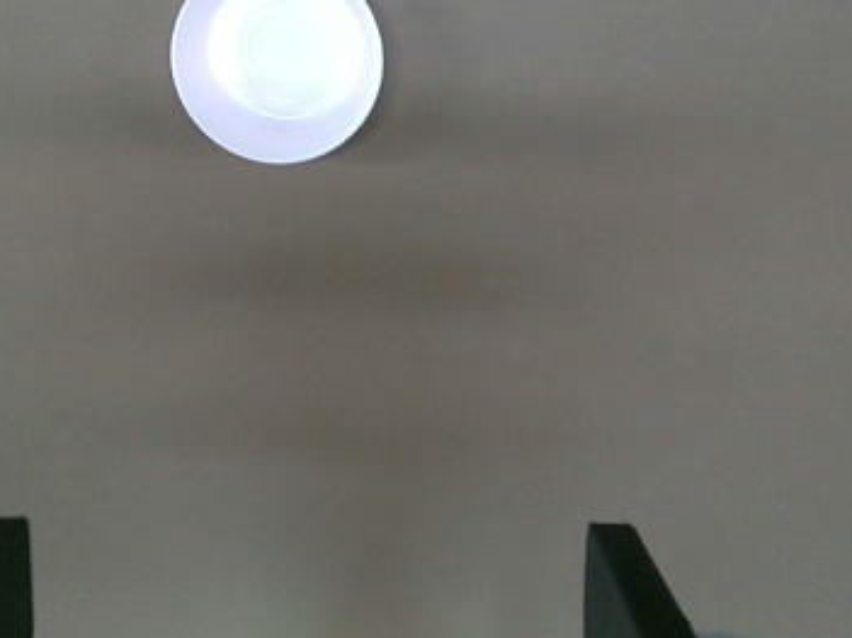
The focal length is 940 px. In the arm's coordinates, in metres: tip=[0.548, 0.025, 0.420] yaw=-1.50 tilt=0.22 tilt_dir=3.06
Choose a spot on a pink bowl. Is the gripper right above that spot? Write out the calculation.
Pink bowl: pixel (277, 57)
Going straight down, the gripper lands at: (375, 81)
Gap right in the picture ≈ -0.058 m
Gap up in the picture ≈ 0.013 m
Picture right, in the arm's axes = (cos(yaw), sin(yaw)) = (cos(-1.50), sin(-1.50)) = (0.071, -0.997)
Picture up, in the arm's axes = (-sin(yaw), cos(yaw)) = (0.997, 0.071)
Move = gap right · picture right + gap up · picture up = -0.058 · (0.071, -0.997) + 0.013 · (0.997, 0.071) = (0.009, 0.059) m
Target = tip + move = (0.548, 0.025) + (0.009, 0.059) = (0.557, 0.084) m
Distance to move = √(0.009² + 0.059²) = 0.060 m
Lined up (within 0.02 m)? 0.060 ≥ 0.02, so no
